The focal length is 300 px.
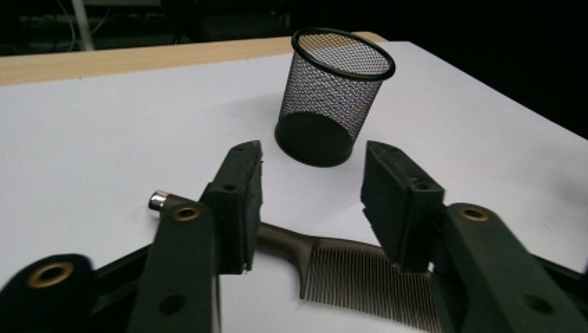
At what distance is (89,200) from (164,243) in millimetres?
186

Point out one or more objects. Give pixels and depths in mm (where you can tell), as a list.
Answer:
- comb [346,271]: 205 mm
- mesh cup [333,93]

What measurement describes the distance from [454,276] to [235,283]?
14.9 centimetres

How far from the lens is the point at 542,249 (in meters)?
0.274

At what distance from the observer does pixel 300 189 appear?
26.1 centimetres

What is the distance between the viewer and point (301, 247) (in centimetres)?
20.5

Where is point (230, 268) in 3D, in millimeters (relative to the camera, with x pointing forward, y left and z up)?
(81, 17, -28)

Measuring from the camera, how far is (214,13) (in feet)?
3.368

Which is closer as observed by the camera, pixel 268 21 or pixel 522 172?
pixel 522 172

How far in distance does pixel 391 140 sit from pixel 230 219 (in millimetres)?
302

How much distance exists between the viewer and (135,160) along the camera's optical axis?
244mm

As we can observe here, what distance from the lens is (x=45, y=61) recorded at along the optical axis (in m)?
0.346

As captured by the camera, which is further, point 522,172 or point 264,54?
point 264,54

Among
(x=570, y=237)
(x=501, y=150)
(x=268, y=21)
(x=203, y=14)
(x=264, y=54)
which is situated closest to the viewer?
(x=570, y=237)

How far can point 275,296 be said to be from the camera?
19.0 cm

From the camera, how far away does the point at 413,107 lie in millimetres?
418

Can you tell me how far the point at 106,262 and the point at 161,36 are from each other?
1796mm

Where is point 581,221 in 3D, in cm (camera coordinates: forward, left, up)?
(31.7, -30.8, -5.9)
